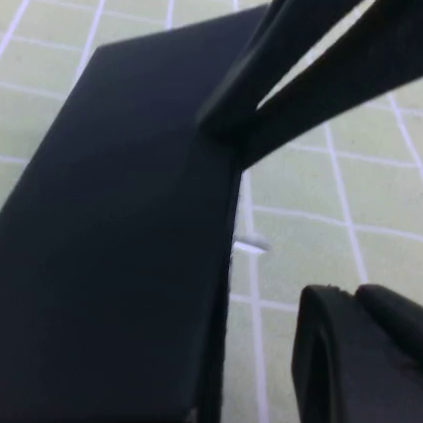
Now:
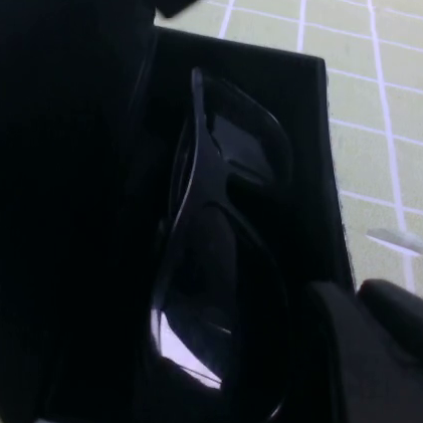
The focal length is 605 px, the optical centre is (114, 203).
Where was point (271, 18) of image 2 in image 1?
[139, 21]
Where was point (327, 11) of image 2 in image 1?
[193, 10]
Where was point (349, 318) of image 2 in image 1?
on the gripper
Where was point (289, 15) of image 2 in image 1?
[157, 17]
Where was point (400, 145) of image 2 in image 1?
hidden
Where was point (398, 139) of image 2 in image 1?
hidden
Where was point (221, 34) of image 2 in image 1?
[89, 41]
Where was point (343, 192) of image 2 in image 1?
hidden
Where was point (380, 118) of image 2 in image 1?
hidden
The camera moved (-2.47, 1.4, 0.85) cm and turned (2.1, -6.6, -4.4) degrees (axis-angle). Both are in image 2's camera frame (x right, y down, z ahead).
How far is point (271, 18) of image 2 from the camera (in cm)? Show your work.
In image 1: (139, 21)
Lens distortion: small
Corrected for the turn = (139, 21) rotated by (-2.1, 6.6, 4.4) degrees = (222, 48)
Shift in x = 222 - 271 = -49 px
Pixels from centre = 222 - 114 = 108 px
Depth = (focal length * move right - pixels from centre * move ahead) / shift = (605 * (-2.47) - 108 * 0.85) / (-49) = (-1494.35 - 91.8) / (-49) = -1586.15 / (-49) = 32.4 cm
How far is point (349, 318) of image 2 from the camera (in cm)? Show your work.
In image 1: it moves with the camera, so can't triangulate
Depth by eye: about 9.4 cm
